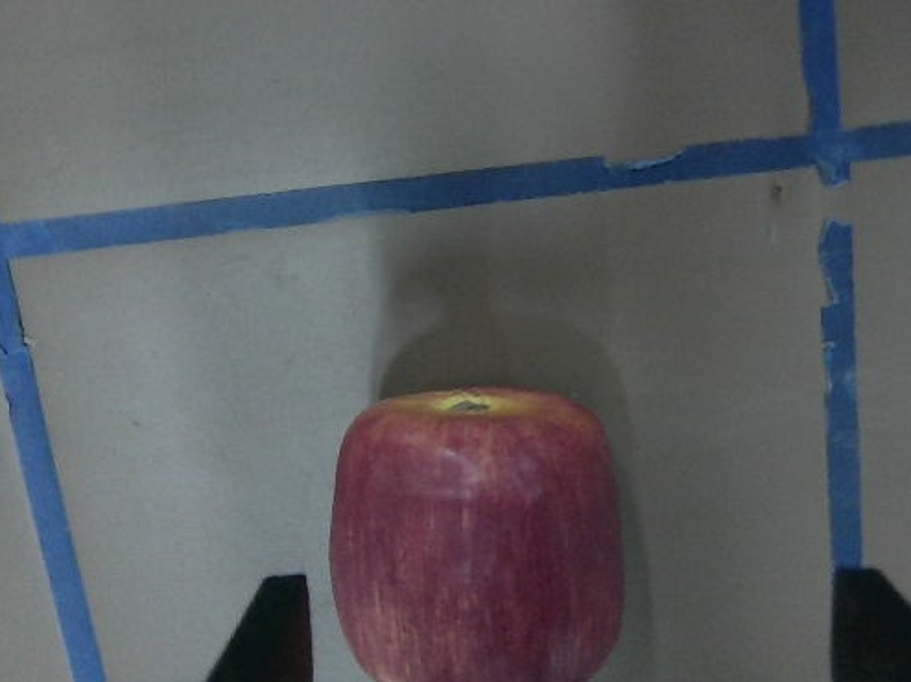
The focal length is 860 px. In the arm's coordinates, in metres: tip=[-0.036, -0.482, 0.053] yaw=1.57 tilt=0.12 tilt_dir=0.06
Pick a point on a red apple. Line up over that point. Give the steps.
Red apple: pixel (476, 528)
Where the gripper would land: (556, 523)
Offset right in the picture ≈ -0.017 m
Offset up in the picture ≈ 0.002 m
Picture right, in the arm's axes = (cos(yaw), sin(yaw)) = (cos(1.57), sin(1.57)) = (0.001, 1.000)
Picture up, in the arm's axes = (-sin(yaw), cos(yaw)) = (-1.000, 0.001)
Move = offset right · picture right + offset up · picture up = -0.017 · (0.001, 1.000) + 0.002 · (-1.000, 0.001) = (-0.002, -0.017) m
Target = tip + move = (-0.036, -0.482) + (-0.002, -0.017) = (-0.038, -0.499) m
Length of the move = √((-0.002)² + (-0.017)²) = 0.017 m
Lined up to begin with (within 0.02 m)? 0.017 < 0.02, so yes
